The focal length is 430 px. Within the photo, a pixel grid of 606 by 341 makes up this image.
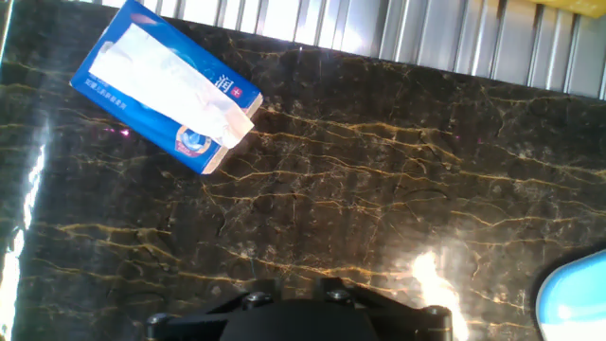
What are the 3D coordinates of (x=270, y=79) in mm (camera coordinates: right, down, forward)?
(-35, -86, 421)

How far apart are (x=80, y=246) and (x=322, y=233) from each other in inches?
9.09

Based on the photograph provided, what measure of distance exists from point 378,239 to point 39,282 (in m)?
0.327

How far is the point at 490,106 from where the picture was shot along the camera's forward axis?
0.431m

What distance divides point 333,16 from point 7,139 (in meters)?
0.335

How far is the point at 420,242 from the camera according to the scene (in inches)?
16.77

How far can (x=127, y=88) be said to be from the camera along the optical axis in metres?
0.367

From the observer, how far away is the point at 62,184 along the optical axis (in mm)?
409

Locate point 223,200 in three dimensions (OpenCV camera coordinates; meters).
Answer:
(-0.080, 0.033, 0.417)

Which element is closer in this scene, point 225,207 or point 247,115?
point 247,115

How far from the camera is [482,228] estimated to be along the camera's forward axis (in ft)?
1.406

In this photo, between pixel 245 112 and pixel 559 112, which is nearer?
pixel 245 112

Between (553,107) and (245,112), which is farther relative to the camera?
(553,107)

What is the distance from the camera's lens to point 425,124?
42.7cm

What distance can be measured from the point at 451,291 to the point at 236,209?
22.8cm

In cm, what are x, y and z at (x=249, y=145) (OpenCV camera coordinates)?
(-5.5, -2.1, 41.9)

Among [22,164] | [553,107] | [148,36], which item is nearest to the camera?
[148,36]

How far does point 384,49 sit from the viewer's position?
43.0 centimetres

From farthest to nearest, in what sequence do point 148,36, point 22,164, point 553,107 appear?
point 553,107 → point 22,164 → point 148,36

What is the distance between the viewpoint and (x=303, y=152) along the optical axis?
42.1 centimetres

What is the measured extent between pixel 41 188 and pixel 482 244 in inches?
16.99

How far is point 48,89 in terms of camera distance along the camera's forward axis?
40.9 cm

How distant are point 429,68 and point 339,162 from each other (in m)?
0.131
